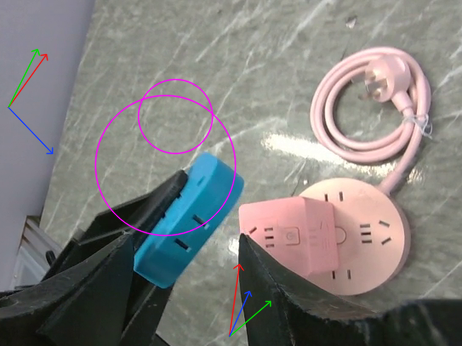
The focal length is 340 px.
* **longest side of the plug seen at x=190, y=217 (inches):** 2.5
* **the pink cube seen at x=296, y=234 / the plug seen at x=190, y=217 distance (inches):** 4.9
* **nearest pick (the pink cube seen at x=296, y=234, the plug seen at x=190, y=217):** plug
